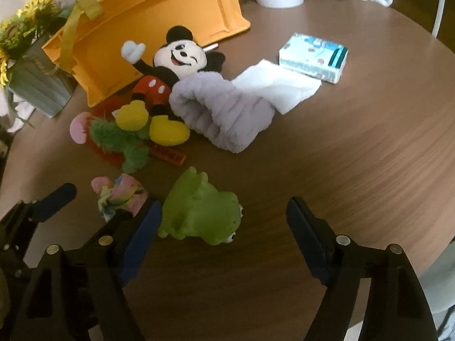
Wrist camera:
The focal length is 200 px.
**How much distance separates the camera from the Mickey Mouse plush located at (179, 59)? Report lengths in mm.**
199

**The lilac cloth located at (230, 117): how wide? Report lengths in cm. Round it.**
5

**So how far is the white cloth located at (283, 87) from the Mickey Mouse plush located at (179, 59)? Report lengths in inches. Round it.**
4

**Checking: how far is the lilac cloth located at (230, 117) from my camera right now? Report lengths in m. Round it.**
0.14

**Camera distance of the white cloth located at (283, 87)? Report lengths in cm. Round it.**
18

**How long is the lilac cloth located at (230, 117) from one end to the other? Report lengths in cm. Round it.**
8

